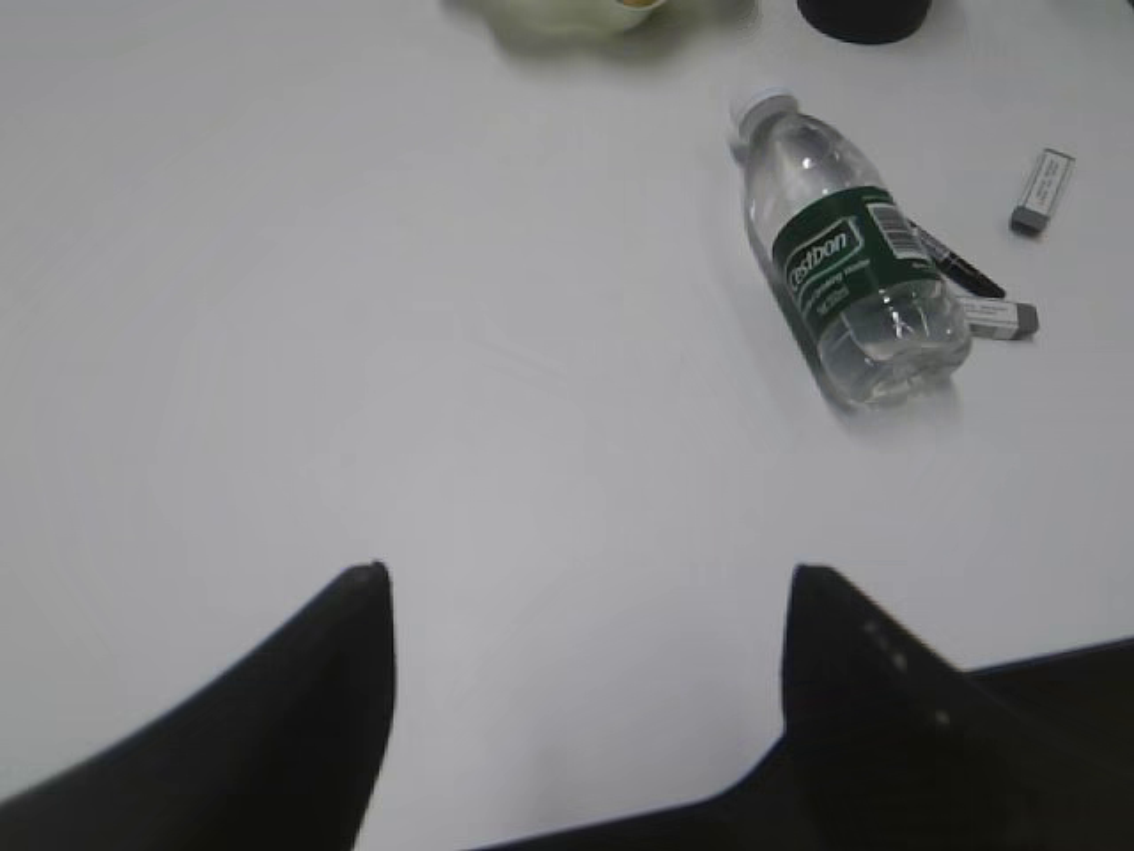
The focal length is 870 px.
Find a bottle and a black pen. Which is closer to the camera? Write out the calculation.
Bottle: pixel (879, 314), depth ≈ 35.3 cm
Black pen: pixel (982, 291), depth ≈ 41.8 cm
Comparison: 35.3 < 41.8
Closer to the camera: bottle
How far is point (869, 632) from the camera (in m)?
0.096
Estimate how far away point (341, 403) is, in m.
0.389
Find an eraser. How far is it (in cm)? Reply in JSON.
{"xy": [1033, 211], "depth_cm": 43.4}
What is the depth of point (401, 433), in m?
0.382
